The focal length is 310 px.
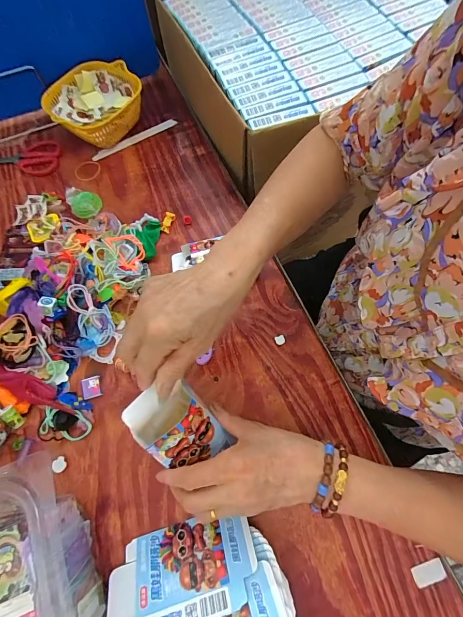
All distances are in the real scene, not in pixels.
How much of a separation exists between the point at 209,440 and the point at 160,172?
439 millimetres

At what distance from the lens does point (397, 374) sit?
29.8 cm

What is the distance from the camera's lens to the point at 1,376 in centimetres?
38.6

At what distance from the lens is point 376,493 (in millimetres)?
264

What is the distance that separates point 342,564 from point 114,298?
1.328ft

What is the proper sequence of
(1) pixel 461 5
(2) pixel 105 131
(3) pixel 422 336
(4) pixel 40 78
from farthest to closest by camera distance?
(4) pixel 40 78, (2) pixel 105 131, (3) pixel 422 336, (1) pixel 461 5

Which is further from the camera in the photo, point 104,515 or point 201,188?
point 201,188

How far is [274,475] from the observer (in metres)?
0.27

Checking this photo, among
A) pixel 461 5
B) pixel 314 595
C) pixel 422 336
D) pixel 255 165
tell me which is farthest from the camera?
pixel 255 165

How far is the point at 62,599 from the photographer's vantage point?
0.25 meters

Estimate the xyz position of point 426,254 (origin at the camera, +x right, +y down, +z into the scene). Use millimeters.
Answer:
(146, -40, 232)

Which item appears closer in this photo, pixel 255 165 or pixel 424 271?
pixel 424 271

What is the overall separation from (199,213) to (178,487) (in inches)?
14.76

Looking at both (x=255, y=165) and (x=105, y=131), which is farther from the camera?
(x=105, y=131)

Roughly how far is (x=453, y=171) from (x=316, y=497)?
27.5 cm

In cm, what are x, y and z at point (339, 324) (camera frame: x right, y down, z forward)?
(15.1, 2.2, 43.4)

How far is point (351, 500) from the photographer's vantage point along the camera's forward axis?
0.27 m

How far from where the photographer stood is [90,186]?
1.732 ft

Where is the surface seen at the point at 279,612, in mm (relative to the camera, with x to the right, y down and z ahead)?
(43, 271, 277)

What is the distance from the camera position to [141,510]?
347 mm

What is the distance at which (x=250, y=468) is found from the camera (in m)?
0.27

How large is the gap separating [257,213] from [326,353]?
0.21 m

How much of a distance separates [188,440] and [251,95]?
448 millimetres
